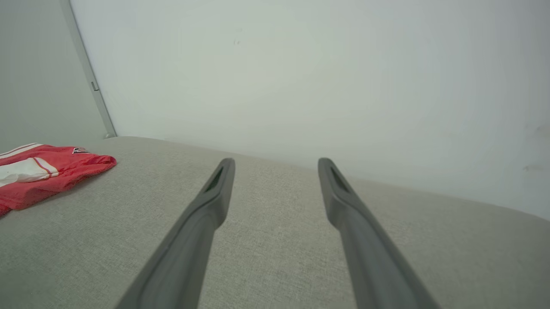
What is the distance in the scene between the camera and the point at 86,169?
39.9cm

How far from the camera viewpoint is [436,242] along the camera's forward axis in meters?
0.285

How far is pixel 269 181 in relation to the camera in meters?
0.410

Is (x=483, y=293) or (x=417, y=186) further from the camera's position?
(x=417, y=186)

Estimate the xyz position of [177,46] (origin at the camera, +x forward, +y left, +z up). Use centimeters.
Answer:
(63.8, 29.5, 32.3)

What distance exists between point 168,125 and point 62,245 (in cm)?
58.0

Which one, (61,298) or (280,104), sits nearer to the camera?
(61,298)

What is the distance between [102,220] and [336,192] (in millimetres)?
372

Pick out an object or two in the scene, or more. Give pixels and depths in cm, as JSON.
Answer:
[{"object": "garment", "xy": [47, 171], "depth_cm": 37.8}]

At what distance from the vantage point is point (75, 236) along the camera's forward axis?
282 mm

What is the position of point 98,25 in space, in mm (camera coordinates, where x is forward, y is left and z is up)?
(707, 616, 445)

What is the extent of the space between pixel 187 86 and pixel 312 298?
677 millimetres

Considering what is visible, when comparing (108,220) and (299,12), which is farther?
(299,12)

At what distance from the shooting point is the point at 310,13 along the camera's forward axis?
487 millimetres

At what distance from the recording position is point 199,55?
0.624 metres

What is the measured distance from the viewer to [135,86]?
0.764m

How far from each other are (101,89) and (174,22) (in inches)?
19.36

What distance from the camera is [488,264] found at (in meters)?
0.255
